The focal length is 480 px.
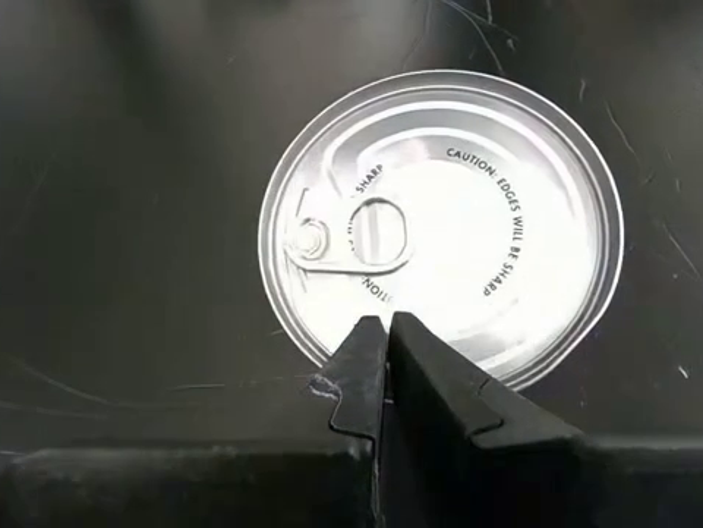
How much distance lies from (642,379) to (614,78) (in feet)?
0.32

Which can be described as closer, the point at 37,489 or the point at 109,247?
the point at 37,489

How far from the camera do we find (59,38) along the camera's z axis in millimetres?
200

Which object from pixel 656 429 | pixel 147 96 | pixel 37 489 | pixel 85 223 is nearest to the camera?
pixel 37 489

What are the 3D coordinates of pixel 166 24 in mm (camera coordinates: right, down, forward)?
(-77, -99, 195)

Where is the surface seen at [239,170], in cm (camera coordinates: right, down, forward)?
(-3.6, -3.0, 15.4)

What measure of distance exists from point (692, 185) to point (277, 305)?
0.12 m

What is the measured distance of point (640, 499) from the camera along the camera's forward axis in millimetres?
37

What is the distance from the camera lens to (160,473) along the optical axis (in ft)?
0.12

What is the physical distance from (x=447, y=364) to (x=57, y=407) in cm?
10.6

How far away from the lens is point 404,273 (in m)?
0.12

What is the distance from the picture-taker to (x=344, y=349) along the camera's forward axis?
0.285 feet

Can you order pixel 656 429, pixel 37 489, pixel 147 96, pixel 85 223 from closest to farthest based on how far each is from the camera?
pixel 37 489, pixel 656 429, pixel 85 223, pixel 147 96

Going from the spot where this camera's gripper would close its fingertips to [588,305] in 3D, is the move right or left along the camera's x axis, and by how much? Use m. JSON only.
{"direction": "right", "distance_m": 0.046}

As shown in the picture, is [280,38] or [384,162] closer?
[384,162]

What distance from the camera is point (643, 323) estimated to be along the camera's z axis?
0.375 feet

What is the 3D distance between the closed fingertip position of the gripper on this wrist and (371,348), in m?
0.02

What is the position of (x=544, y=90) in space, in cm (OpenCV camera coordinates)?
(6.1, -5.5, 14.9)

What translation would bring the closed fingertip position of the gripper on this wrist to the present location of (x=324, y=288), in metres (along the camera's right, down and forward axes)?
(-0.018, -0.011, 0.017)

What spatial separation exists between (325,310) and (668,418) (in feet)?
0.27

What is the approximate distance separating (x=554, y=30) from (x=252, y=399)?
6.16 inches

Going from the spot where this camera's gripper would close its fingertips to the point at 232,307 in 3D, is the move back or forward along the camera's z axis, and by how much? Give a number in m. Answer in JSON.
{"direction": "forward", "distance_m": 0.021}

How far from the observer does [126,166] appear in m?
0.16

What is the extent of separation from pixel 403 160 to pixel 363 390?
0.08 meters

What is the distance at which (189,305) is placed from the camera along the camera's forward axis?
13.3 centimetres

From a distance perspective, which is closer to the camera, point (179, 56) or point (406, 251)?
point (406, 251)

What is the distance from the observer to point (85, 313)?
13.7 centimetres
